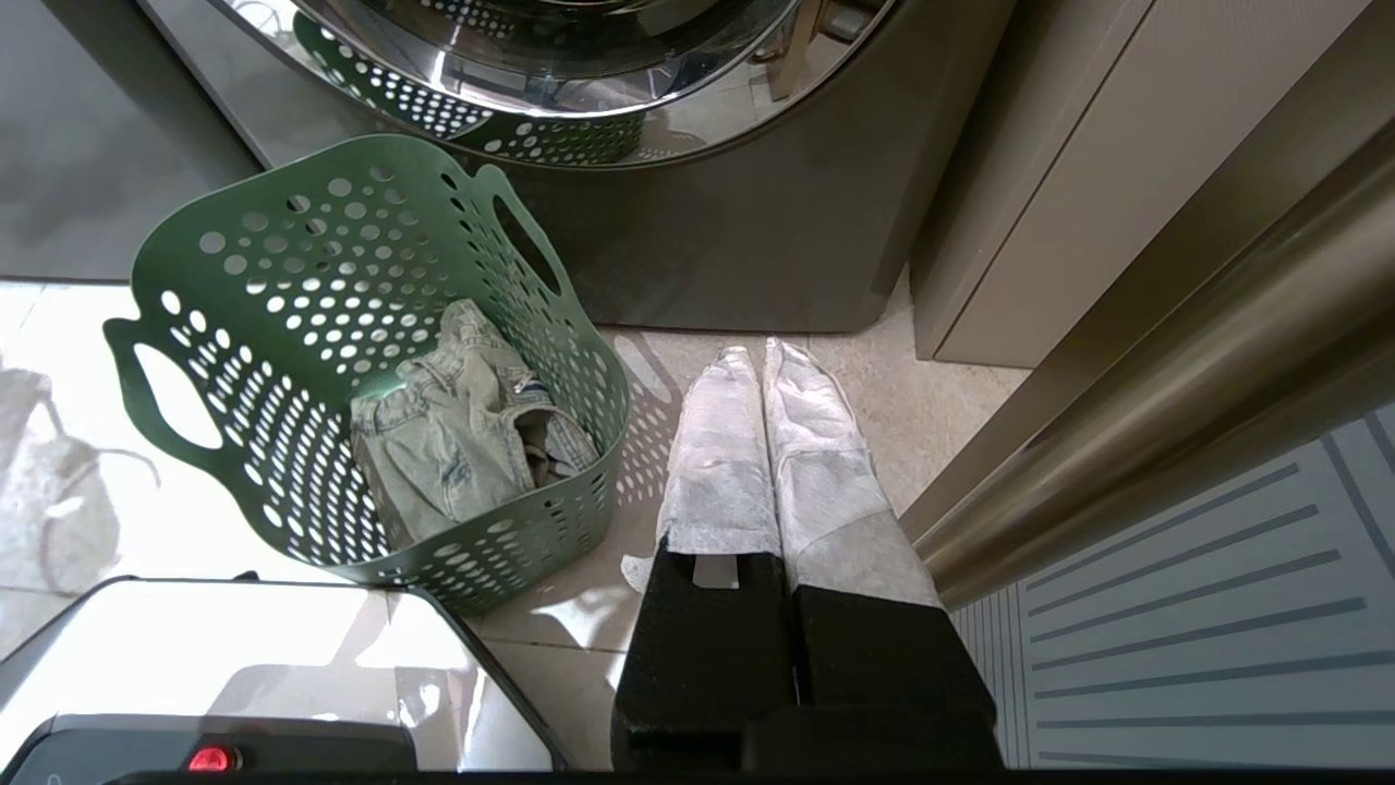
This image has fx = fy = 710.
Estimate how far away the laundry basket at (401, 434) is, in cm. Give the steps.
Physical size: about 43.5 cm
Opposite edges: (252, 178), (500, 603)
Size in the image = sqrt((500 - 252)^2 + (603 - 178)^2) = 492 px
Distance from the camera = focal length * physical size / size in the image = 710 * 43.5 / 492 = 62.8 cm
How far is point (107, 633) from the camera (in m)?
0.493
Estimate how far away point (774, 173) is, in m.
0.615
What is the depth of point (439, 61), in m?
0.522
